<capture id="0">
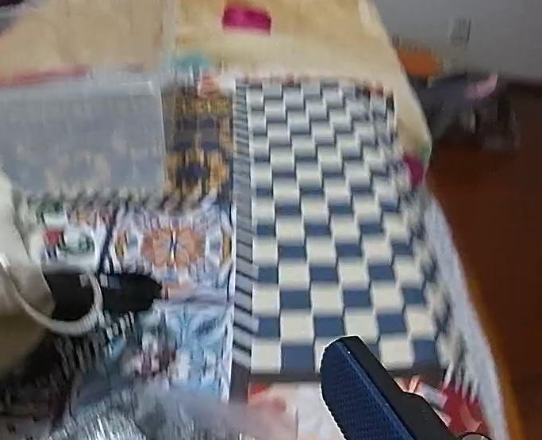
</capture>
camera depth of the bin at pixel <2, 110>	219 mm
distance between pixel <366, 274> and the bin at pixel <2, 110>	202 mm
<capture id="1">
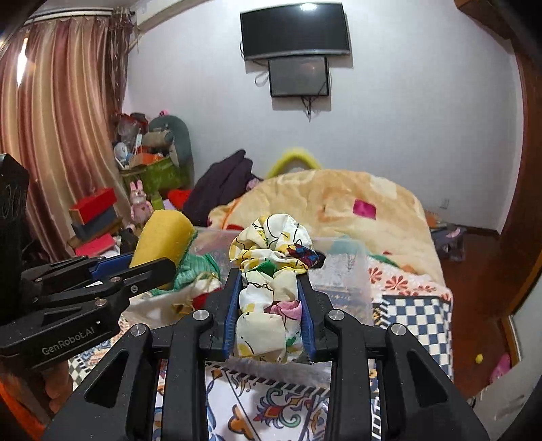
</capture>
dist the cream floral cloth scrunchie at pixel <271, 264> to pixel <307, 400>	155 mm
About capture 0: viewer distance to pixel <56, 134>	235 mm
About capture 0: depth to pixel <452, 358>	213 mm
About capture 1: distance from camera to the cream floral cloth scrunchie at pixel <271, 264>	111 mm
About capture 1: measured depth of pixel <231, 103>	1392 mm
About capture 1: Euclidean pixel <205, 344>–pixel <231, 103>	1654 mm
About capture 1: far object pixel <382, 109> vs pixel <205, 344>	pixel <382, 109>
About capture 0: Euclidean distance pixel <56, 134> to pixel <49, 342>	122 mm
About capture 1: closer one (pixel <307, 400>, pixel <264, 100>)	pixel <307, 400>
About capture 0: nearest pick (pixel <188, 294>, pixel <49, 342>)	pixel <49, 342>
